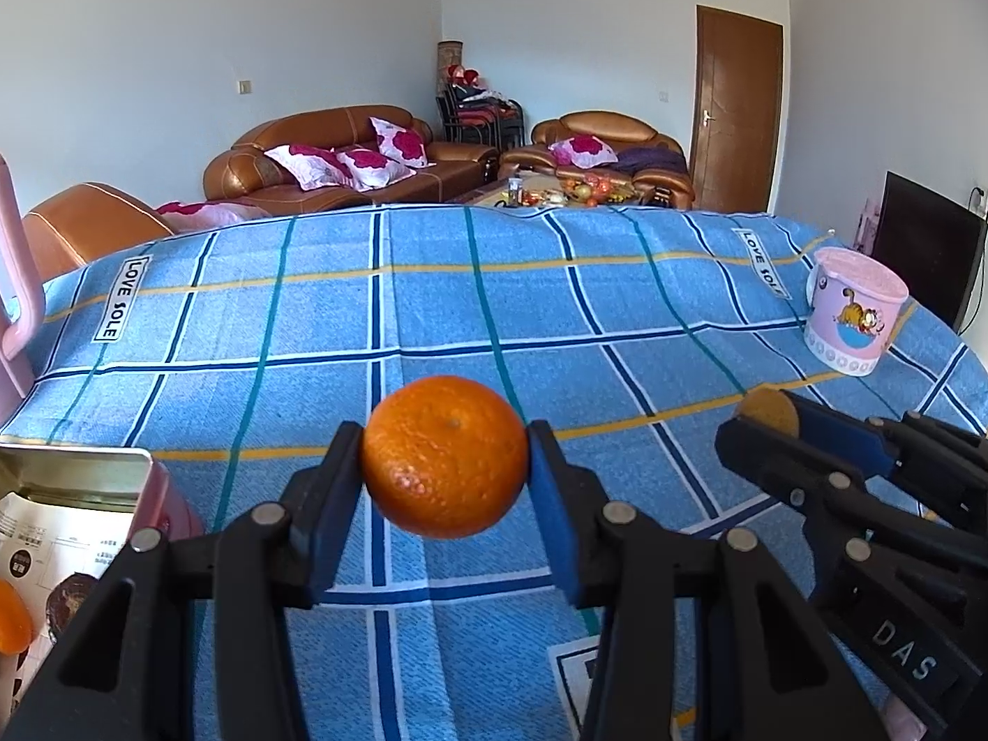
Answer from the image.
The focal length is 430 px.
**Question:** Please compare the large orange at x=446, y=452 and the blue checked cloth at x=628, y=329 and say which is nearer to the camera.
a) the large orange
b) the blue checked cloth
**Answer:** a

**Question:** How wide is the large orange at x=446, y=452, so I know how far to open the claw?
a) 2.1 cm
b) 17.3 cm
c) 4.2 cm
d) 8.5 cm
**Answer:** c

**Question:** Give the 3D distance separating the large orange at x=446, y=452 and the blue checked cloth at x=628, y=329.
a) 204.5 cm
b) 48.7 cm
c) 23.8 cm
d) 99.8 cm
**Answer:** c

